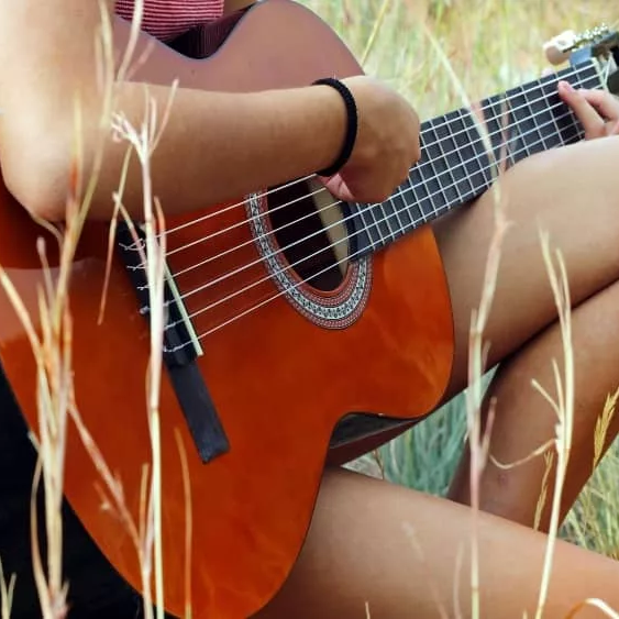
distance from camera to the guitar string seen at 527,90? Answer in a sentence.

The depth of the guitar string seen at 527,90 is 1.74 m.

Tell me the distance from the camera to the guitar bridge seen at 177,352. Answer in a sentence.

The distance between the lens and the guitar bridge seen at 177,352 is 1.30 m.

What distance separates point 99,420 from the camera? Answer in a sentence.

In camera coordinates, point 99,420 has a depth of 1.25 m.

